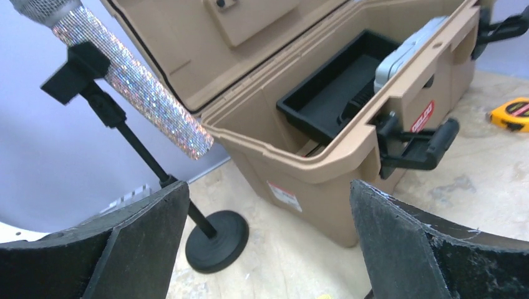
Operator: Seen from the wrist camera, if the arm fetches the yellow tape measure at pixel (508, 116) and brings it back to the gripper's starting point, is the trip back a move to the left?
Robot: yes
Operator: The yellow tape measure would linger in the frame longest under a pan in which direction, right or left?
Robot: right
